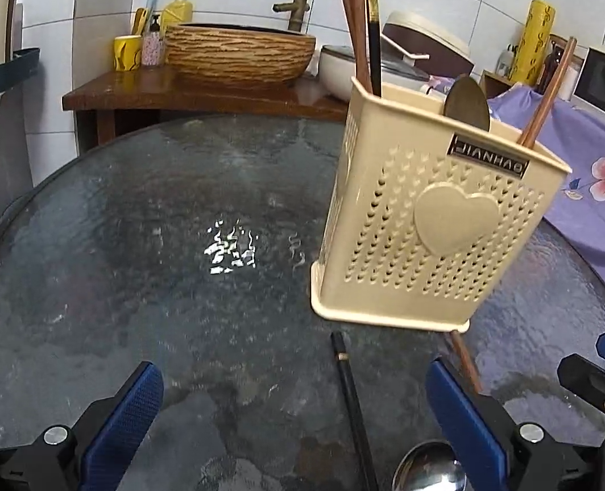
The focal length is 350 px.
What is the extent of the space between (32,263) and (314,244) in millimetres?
259

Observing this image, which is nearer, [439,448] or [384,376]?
[439,448]

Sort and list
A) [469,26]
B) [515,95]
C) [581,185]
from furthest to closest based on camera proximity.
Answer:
[469,26], [515,95], [581,185]

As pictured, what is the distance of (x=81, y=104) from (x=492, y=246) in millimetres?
833

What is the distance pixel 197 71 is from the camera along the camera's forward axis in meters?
0.70

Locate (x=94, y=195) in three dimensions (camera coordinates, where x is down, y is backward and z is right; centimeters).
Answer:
(-5.7, -32.6, -22.3)

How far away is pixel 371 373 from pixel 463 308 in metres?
0.09

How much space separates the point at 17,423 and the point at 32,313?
3.46 inches

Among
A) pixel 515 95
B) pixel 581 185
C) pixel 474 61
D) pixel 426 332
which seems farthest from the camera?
pixel 474 61

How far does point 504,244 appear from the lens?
20.7 cm

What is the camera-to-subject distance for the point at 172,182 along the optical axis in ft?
1.22

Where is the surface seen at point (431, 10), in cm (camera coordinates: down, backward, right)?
(-84.8, -98.0, 46.3)

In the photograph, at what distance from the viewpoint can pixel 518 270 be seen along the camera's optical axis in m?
0.36

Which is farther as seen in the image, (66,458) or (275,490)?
(275,490)

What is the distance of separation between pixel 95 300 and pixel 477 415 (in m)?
0.25

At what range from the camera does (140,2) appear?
853mm

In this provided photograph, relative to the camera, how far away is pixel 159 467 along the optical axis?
144 mm

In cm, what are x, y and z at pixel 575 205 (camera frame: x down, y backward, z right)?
(-10.5, -63.2, 64.2)

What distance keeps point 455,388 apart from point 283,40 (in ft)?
2.56

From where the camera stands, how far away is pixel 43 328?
0.19m

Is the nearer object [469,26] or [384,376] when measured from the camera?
[384,376]

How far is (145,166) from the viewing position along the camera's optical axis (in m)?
0.39

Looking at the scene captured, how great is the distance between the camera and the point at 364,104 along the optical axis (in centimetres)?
16.2
